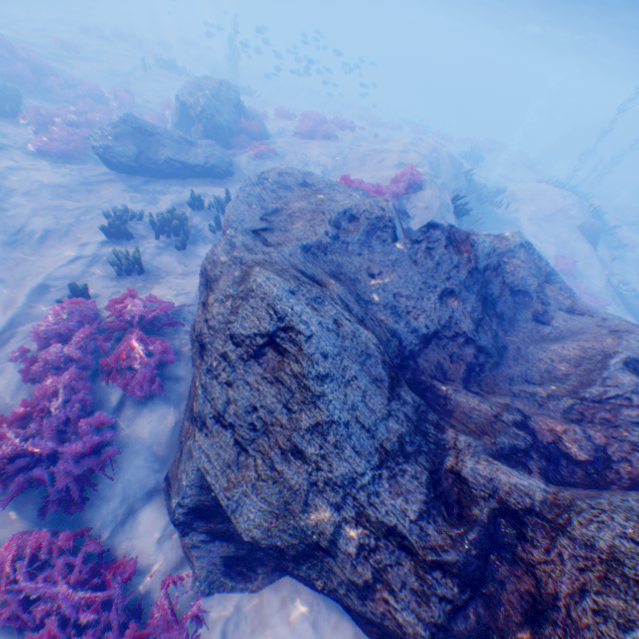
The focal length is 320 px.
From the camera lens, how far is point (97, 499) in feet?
17.6

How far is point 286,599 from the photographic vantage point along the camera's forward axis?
4.69 metres

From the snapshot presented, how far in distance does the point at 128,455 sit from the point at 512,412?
6.46 metres

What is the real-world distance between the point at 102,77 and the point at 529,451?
2961 centimetres

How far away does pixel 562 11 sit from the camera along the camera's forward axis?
26.8 m

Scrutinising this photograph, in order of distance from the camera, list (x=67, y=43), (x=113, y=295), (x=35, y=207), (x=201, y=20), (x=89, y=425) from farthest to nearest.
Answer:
(x=201, y=20), (x=67, y=43), (x=35, y=207), (x=113, y=295), (x=89, y=425)

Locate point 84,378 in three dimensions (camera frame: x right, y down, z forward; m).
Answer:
(-4.41, 1.11, 6.00)

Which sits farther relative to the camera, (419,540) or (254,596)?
(254,596)

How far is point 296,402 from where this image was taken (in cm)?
423

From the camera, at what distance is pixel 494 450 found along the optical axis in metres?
4.32

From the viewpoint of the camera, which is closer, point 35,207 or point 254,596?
point 254,596

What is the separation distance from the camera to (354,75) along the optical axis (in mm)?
68312

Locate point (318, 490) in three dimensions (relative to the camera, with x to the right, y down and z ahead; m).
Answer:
(-0.02, 2.11, 3.94)

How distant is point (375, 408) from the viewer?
4.09m

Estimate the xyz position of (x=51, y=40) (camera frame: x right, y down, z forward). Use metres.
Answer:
(-17.97, -18.71, 21.42)

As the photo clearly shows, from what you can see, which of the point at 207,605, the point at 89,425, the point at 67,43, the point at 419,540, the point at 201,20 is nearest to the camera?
the point at 419,540

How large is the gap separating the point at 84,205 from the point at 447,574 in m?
13.4

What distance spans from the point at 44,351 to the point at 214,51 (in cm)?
4352

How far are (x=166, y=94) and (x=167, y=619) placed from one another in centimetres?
2885

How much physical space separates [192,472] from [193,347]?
2002mm

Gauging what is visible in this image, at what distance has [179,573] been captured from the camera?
4910 millimetres

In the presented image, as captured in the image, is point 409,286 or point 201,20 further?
point 201,20

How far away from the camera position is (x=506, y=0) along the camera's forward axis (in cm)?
3036
